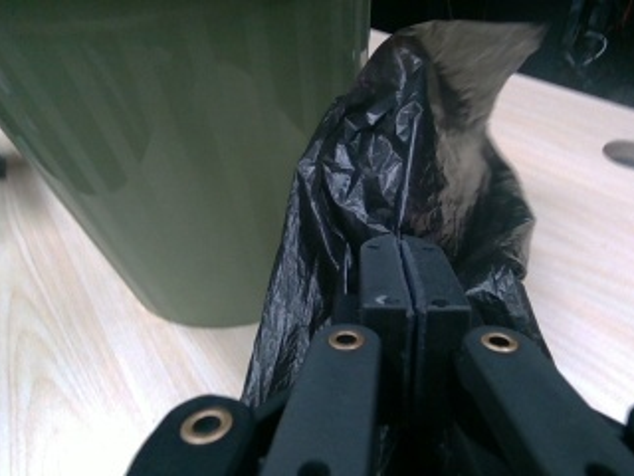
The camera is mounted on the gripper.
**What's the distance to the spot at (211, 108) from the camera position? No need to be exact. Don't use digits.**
Sixteen centimetres.

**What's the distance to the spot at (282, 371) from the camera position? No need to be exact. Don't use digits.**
Eleven centimetres.

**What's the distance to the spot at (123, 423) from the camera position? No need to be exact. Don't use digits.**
Twenty-two centimetres.

